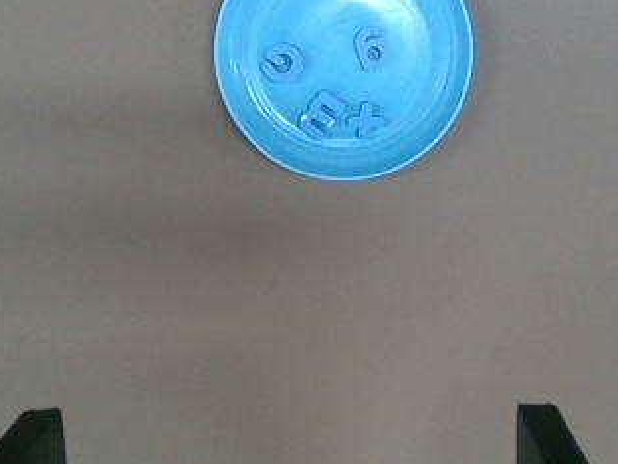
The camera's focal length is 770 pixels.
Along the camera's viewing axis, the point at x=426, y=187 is 622 millimeters out.
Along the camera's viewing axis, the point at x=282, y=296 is 658 millimeters out.
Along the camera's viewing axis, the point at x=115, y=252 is 657 millimeters out.
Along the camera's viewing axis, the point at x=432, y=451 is 692 millimeters out.
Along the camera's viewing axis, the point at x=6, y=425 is 711 millimeters out.
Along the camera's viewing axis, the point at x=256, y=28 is 584 millimeters out.
